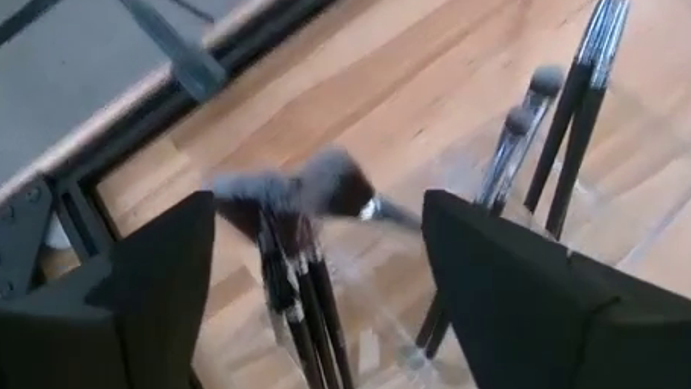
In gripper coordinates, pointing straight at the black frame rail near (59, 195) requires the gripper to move down.
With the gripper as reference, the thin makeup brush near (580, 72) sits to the right.
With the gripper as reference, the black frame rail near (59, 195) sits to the left.
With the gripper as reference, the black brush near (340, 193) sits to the right.
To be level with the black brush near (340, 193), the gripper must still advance 5.0 centimeters.
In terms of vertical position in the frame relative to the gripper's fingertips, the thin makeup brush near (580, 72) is further up.
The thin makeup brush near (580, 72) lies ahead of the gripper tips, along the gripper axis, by 7.8 centimeters.
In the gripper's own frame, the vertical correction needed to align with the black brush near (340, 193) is 2.0 centimeters down.
